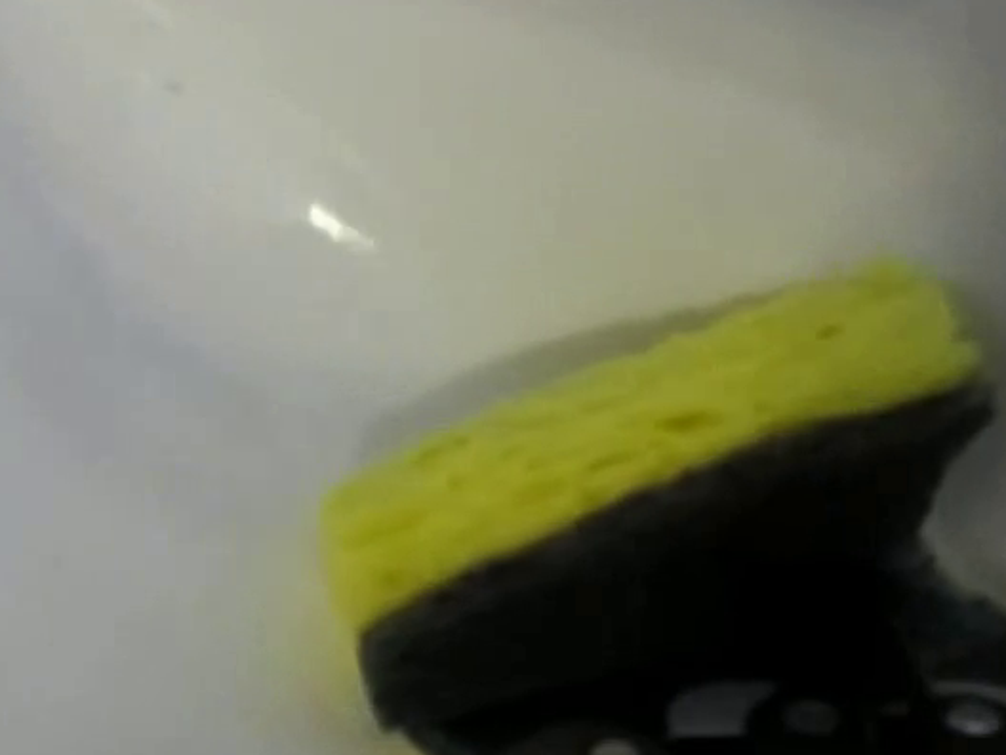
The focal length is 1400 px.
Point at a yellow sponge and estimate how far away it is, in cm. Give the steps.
Location: (850, 344)
Edge pixels: (326, 561), (948, 305)
Size in the image = √((948 - 326)² + (561 - 305)²) = 673 px
Real size ≈ 7.1 cm
Depth = focal length × real size / size in the image = 1400 × 7.1 / 673 = 14.8 cm
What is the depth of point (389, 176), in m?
0.154
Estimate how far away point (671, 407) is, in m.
0.145
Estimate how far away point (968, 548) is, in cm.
16.6
